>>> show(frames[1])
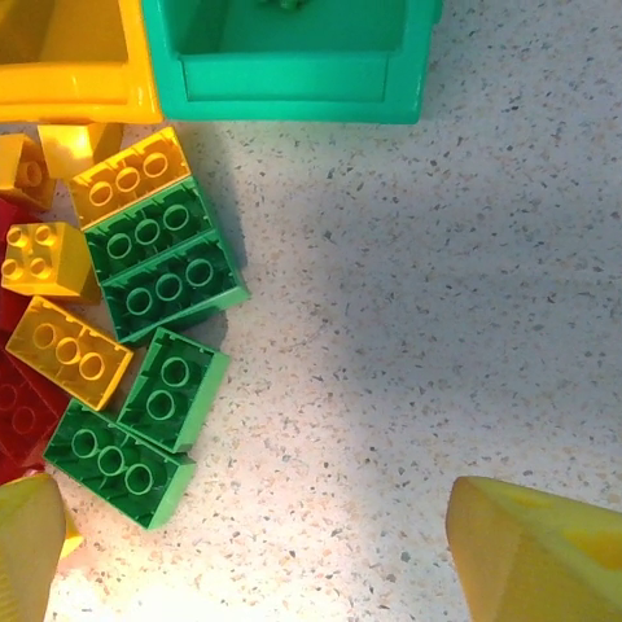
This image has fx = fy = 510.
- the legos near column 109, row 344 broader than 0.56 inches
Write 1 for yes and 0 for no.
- 1
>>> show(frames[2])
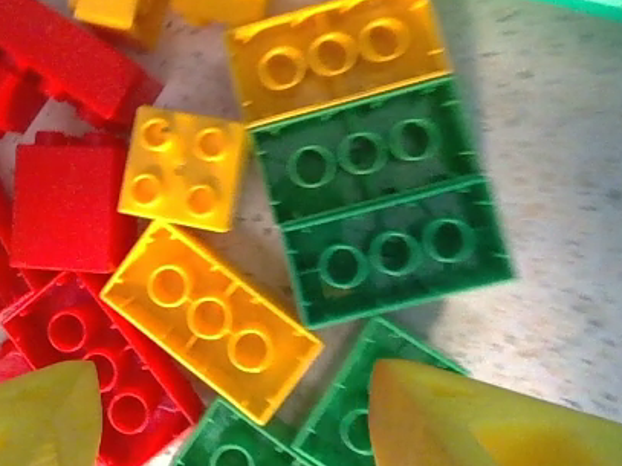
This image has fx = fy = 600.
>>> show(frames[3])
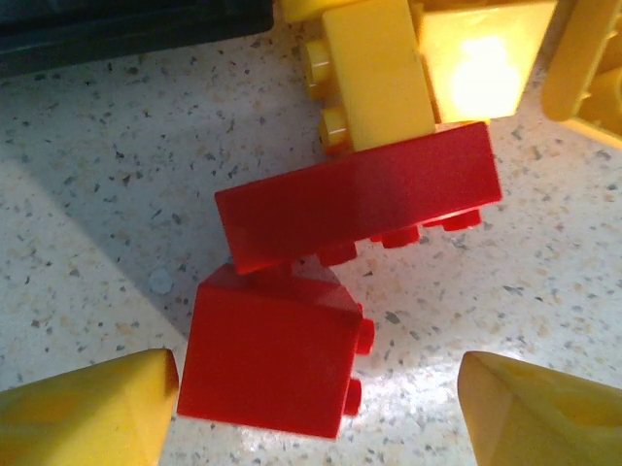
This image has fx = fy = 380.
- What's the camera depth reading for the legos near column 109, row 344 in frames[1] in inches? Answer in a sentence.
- It's roughly 9.6 inches from the lens.
